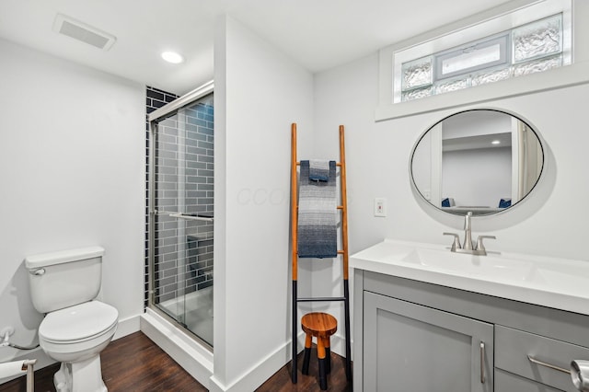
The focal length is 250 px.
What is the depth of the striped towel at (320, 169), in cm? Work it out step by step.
Opposite edges: (319, 159), (319, 182)
Real span ≈ 15.6 cm
Span in the image = 182 − 159 = 23 px
Depth = focal length × real span / span in the image = 250 × 15.6 / 23 = 169.6 cm
